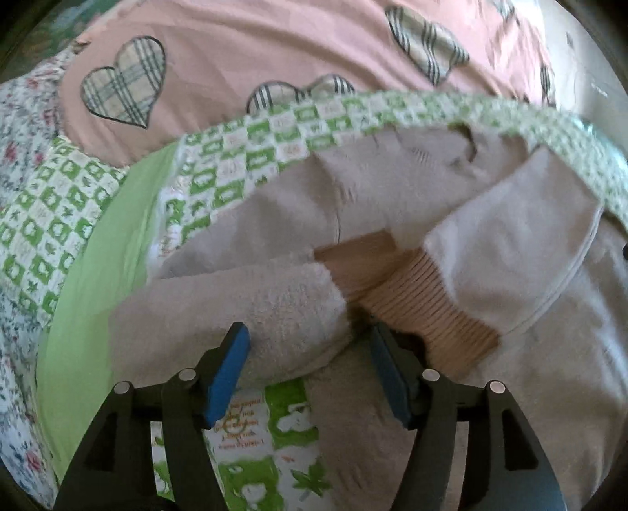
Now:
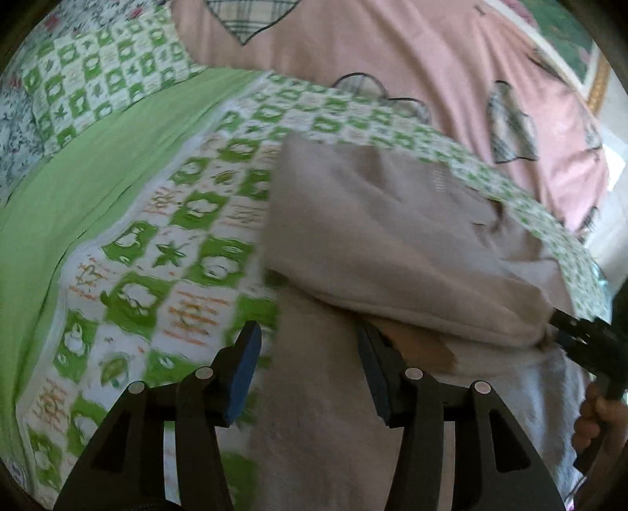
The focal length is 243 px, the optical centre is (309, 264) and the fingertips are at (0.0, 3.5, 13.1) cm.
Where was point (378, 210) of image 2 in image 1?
[347, 222]
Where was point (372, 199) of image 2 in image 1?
[337, 214]
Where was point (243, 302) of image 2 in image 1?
[270, 393]
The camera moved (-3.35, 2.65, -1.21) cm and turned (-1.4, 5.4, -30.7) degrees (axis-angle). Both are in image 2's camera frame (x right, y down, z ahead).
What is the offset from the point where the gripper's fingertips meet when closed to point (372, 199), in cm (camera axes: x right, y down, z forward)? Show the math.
In image 1: (337, 214)
Lens distortion: too large to triangulate
Depth by eye ≈ 20.0 cm
Right of the camera ≈ 5.5 cm
Down from the camera ≈ -5.6 cm
From the fingertips = (right, down, depth) − fingertips = (5.5, -5.6, 20.0) − (0.0, 3.5, 13.1) = (5.5, -9.1, 6.9) cm
Would closing now pinch that exact spot? no
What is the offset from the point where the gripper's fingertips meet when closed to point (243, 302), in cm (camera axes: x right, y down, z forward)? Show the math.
In image 1: (270, 393)
Lens distortion: too large to triangulate
Depth by eye ≈ 15.1 cm
Right of the camera ≈ -4.2 cm
Down from the camera ≈ 2.5 cm
From the fingertips = (right, down, depth) − fingertips = (-4.2, 2.5, 15.1) − (0.0, 3.5, 13.1) = (-4.2, -1.0, 2.0) cm
Would closing now pinch that exact spot? no
